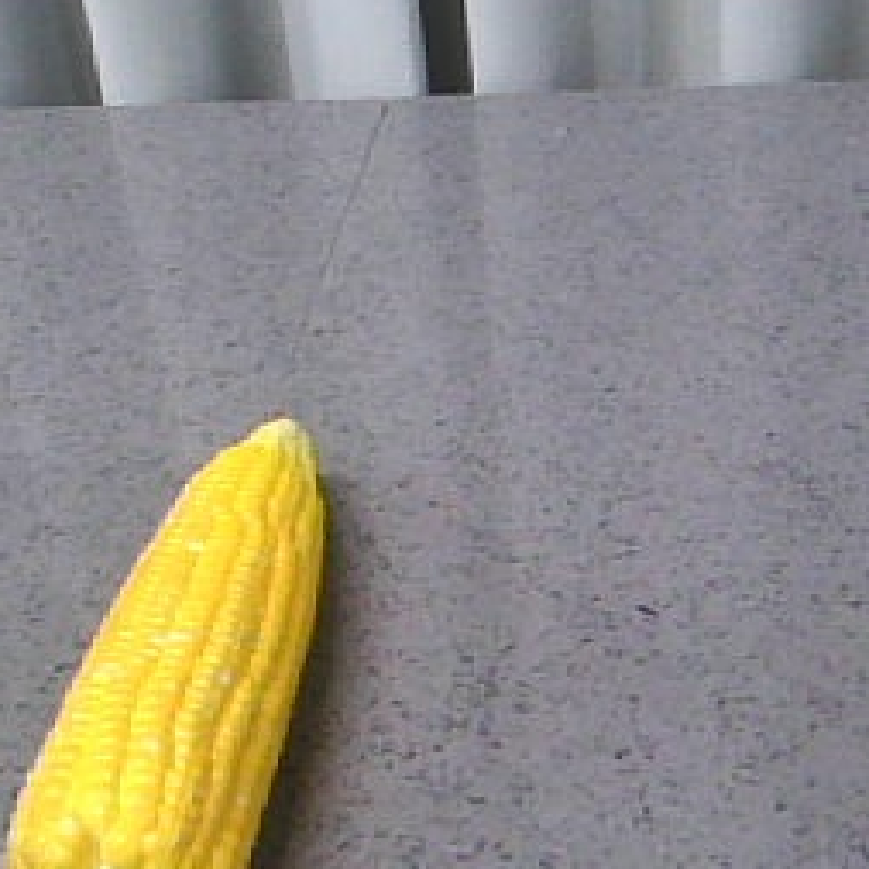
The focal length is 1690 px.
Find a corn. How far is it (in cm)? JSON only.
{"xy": [135, 819], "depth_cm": 34.0}
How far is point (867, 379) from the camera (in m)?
0.540
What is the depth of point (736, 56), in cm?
76.9
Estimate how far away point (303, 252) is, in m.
0.648
